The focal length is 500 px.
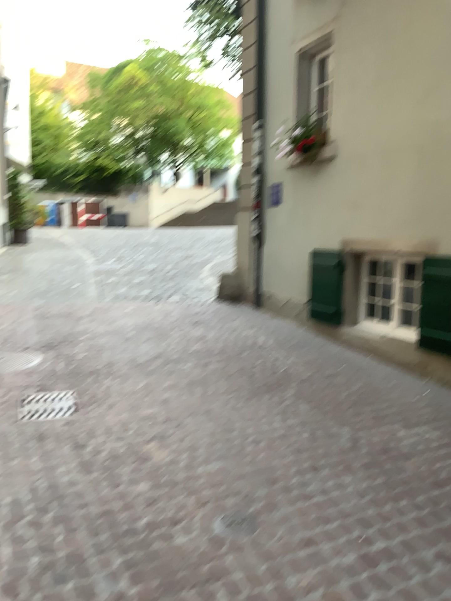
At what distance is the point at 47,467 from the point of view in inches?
113

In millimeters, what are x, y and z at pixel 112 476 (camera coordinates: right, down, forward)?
(-629, 985, 2789)

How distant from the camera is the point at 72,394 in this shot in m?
4.01

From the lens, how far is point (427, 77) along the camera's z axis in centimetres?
425

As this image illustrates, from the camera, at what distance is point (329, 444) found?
3248 mm

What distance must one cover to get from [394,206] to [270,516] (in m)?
3.27

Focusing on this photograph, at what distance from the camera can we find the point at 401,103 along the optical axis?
4531 millimetres

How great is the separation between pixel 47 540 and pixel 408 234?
12.5ft

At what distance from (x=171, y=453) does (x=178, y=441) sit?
16 centimetres

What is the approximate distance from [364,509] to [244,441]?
0.94 meters

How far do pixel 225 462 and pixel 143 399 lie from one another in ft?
3.84

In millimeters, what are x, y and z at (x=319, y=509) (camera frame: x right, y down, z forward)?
(467, 1059, 2531)

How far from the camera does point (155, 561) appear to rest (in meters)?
2.14

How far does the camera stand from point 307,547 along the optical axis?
2.25 metres

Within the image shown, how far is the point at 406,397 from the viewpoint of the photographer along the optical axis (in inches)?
159

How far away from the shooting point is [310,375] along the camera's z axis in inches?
179

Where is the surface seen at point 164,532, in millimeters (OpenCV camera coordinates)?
(-286, 1080, 2322)
